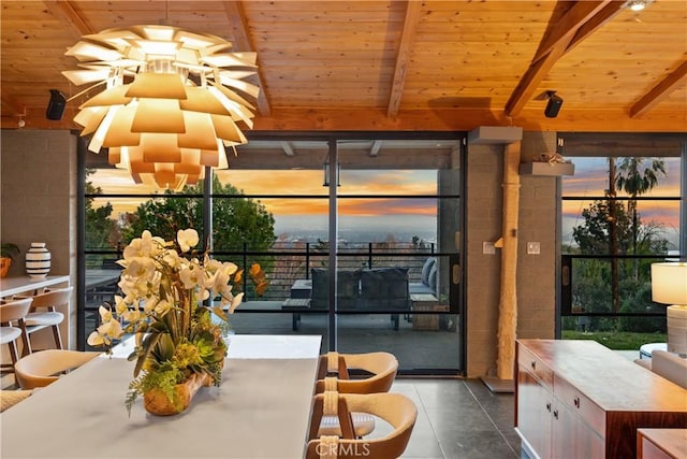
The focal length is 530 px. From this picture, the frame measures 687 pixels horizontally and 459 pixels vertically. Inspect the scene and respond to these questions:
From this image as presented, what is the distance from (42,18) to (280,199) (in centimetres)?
257

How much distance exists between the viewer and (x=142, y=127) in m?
1.73

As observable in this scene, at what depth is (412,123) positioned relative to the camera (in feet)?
17.3

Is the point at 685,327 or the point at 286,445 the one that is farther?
the point at 685,327

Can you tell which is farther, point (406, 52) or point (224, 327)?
point (406, 52)

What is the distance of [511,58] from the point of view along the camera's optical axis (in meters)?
4.45

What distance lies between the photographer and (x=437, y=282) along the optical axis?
5.52m

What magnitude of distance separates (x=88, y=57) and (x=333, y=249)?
12.2ft

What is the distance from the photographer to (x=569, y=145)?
549cm

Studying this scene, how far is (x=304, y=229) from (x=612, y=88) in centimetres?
326

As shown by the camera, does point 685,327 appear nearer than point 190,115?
No

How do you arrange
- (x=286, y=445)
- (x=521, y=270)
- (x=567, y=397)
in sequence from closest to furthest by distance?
(x=286, y=445) < (x=567, y=397) < (x=521, y=270)

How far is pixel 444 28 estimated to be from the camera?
411cm

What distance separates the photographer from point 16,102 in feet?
17.1

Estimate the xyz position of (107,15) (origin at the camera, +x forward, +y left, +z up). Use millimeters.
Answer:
(4012, 1787, 1620)

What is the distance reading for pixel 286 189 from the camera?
5.54 metres

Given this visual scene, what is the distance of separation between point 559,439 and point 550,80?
323cm

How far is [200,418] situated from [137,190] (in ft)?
13.9

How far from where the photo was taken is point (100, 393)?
2.11m

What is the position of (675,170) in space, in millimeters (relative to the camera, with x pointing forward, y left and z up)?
(5527, -3472, 617)

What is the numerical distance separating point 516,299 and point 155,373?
4.14m

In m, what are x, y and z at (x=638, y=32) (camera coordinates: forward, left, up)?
(4.18, -2.33, 1.55)

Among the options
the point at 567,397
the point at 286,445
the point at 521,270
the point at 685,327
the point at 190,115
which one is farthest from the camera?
the point at 521,270
